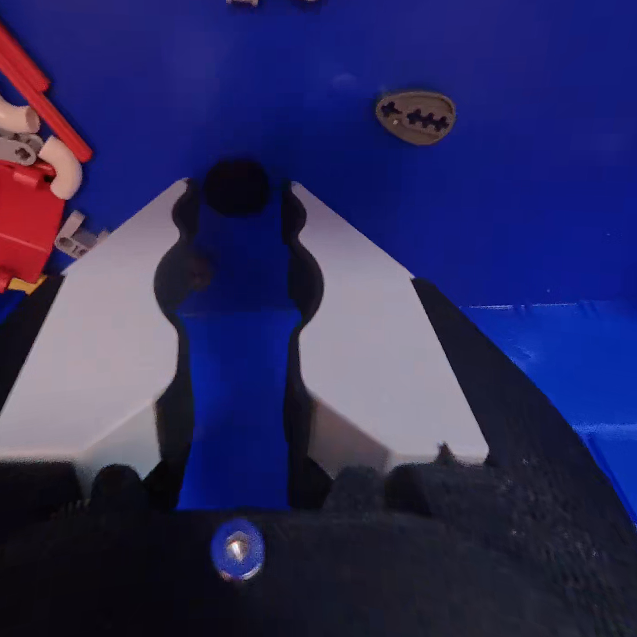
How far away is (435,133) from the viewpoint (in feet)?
0.445

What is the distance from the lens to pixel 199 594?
5.2cm

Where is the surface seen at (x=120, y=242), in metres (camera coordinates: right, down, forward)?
(-0.044, -0.017, 0.097)

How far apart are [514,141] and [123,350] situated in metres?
0.128

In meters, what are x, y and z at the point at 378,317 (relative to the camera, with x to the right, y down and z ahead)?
(0.010, -0.001, 0.090)

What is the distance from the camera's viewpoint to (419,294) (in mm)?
96

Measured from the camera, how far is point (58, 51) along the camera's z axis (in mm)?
109

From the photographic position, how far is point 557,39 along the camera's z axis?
12.3 cm

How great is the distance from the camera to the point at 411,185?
153 mm

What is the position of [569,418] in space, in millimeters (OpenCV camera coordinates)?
(78, 29, 176)

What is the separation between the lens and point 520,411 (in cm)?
7.9

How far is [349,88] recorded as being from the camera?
12.7 cm

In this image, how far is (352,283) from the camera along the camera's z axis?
9.6 cm

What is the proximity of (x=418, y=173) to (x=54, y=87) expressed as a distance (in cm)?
11.5
